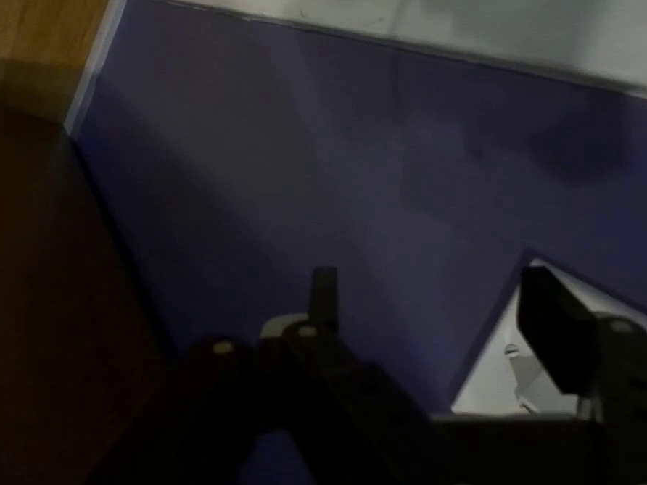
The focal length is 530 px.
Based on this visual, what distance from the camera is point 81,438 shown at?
0.343 metres

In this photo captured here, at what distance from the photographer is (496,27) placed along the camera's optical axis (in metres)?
0.257

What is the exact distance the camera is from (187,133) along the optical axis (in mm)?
589

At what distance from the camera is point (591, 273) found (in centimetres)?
20.2

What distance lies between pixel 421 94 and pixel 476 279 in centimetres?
11.6

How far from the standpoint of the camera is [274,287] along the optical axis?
14.97 inches

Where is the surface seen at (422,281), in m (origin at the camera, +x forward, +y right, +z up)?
(0.269, 0.050, -0.020)

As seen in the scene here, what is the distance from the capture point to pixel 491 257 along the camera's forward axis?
9.41 inches

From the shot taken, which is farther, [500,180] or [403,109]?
[403,109]

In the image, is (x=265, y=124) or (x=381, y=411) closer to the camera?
(x=381, y=411)

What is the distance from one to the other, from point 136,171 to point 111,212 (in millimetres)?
91

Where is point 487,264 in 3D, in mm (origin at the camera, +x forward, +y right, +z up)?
(240, 74, -10)

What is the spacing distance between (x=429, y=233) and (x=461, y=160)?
1.58 inches

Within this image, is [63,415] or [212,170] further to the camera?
[212,170]

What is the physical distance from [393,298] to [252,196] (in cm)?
19.2

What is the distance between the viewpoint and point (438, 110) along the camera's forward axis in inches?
11.24

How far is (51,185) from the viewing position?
2.461ft

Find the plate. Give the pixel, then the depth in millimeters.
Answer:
(484, 385), 222 millimeters
